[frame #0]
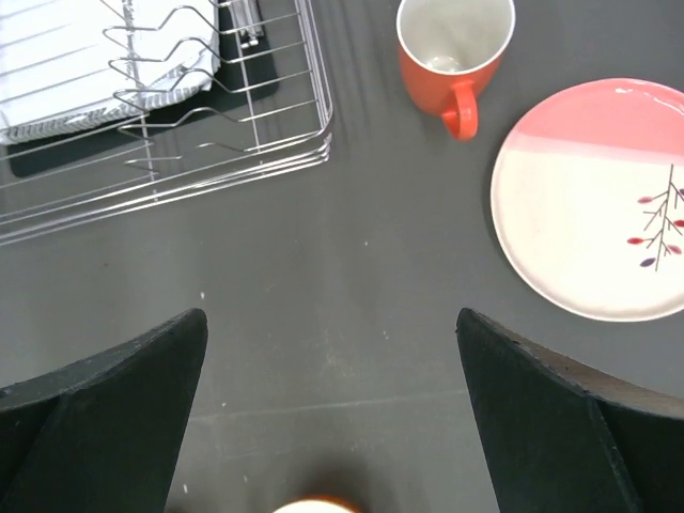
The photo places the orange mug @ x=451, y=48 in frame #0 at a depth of 37 cm.
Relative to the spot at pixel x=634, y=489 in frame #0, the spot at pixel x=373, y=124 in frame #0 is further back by 34 cm.
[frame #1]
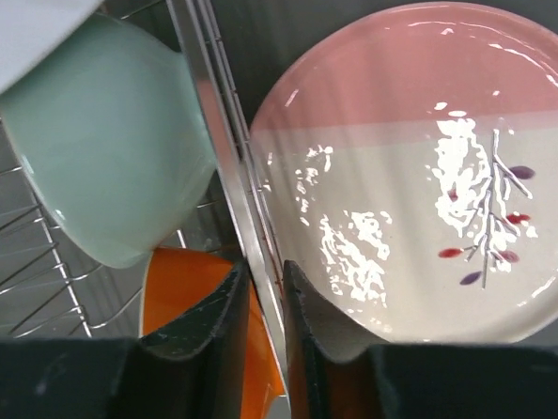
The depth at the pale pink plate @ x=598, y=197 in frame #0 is 36 cm.
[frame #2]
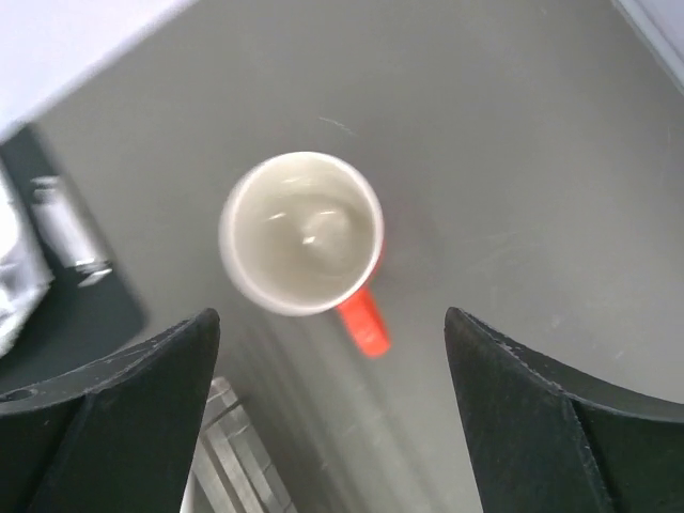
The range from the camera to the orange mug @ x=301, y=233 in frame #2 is 32 cm.
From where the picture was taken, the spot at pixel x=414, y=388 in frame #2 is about 30 cm away.
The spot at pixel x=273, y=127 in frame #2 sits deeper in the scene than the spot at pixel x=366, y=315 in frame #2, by 10 cm.
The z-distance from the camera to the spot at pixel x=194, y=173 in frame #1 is 16 cm.
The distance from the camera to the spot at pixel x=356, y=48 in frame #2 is 32 cm.
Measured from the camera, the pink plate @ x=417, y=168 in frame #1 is 22 cm away.
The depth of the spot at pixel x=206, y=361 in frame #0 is 40 cm.
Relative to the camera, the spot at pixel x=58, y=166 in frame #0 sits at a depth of 44 cm.
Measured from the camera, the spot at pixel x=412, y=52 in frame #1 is 21 cm away.
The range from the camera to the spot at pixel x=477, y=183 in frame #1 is 22 cm.
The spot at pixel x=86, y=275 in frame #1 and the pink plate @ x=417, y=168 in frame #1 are 27 cm apart.
